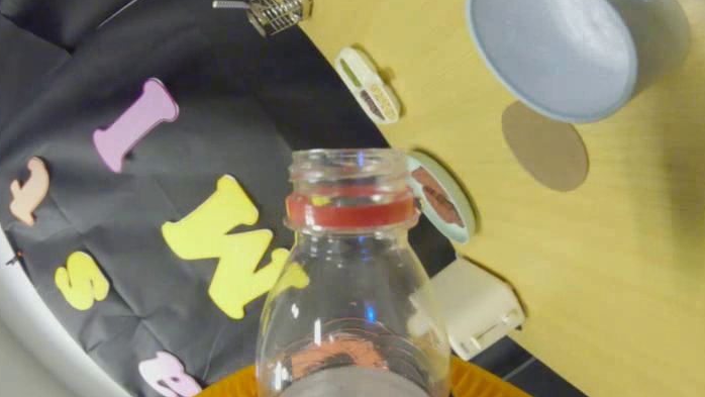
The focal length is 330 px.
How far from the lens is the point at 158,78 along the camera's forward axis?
2.333ft

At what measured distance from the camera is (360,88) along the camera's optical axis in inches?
22.01

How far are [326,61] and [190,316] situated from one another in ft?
2.867

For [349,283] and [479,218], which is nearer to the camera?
[349,283]

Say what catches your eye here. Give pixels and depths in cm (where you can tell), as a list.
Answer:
- cup [552,40]
- tabletop [704,272]
- coaster [546,146]: 24.5 cm

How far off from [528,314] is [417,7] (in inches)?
24.44

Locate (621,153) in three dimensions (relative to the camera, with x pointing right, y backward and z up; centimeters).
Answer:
(18.0, -16.6, 4.0)

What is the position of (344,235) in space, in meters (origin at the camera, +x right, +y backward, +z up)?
(-0.002, -0.086, -0.011)

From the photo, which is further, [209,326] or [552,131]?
[209,326]

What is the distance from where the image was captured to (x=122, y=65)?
27.37 inches

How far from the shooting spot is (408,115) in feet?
1.728

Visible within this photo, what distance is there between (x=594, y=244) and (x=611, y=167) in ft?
0.371

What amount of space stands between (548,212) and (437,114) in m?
0.207

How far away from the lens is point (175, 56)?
704mm

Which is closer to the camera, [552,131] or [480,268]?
[552,131]

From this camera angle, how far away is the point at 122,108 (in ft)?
2.357

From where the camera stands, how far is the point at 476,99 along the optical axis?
0.306m

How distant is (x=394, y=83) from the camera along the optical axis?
47.0 centimetres
